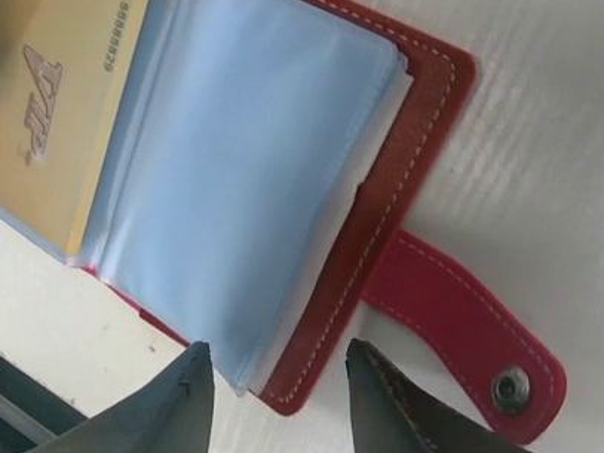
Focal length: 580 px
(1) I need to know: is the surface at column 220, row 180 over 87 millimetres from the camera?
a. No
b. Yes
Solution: b. Yes
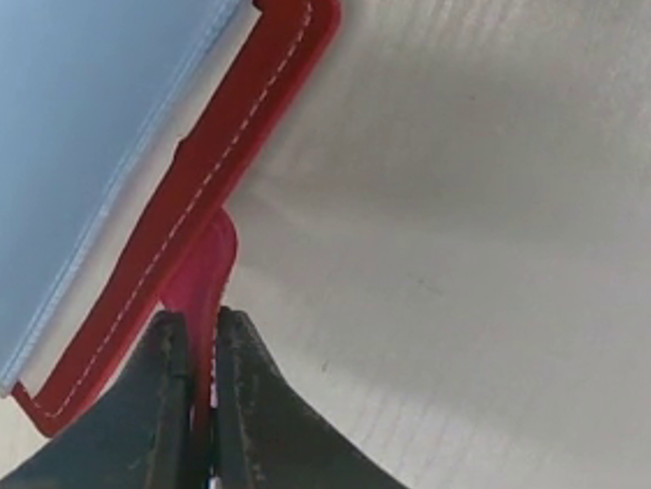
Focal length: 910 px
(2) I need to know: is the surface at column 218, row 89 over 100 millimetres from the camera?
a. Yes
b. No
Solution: a. Yes
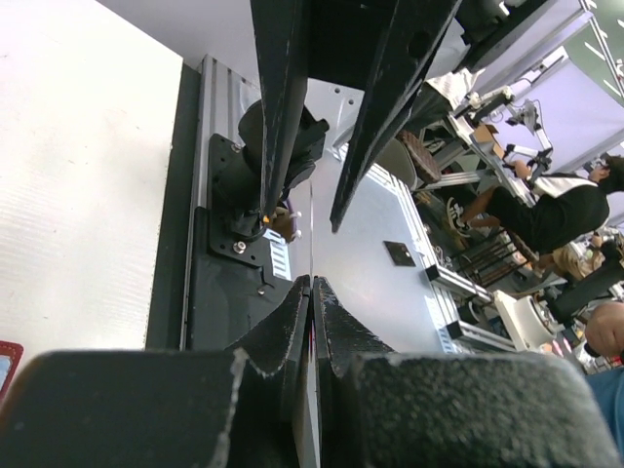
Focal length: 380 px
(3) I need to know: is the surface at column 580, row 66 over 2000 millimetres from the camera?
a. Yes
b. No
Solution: a. Yes
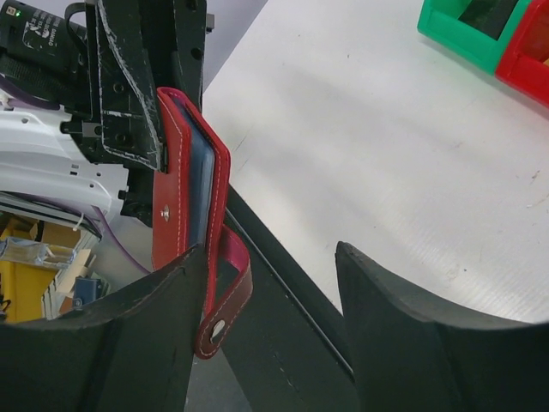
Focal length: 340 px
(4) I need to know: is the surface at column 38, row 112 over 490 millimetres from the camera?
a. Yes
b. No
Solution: b. No
